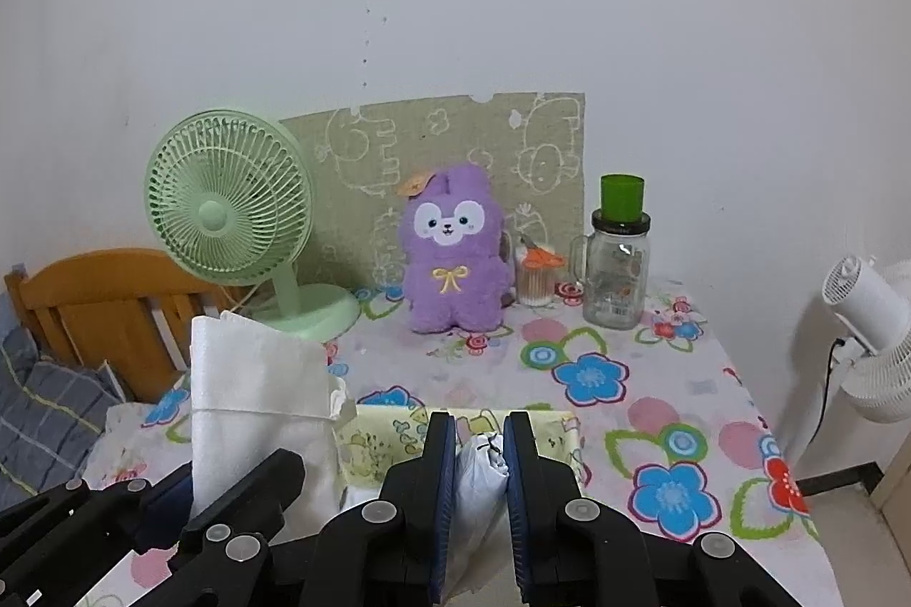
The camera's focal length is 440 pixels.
Suppose the green desk fan at (x=230, y=212) and the green cap at (x=623, y=199) swapped positions. From the camera's view, which side of the green cap at (x=623, y=199) would the green desk fan at (x=230, y=212) sit on, right or left?
Answer: Right.
In which direction, leftward or rightward from the camera, would a sideways sweep of the green cap at (x=623, y=199) bring it into contact with the purple plush toy at (x=454, y=254)?
Answer: Leftward.
Of the left or right border of the picture, which does the green desk fan at (x=230, y=212) sit nearer to?
Answer: Left.
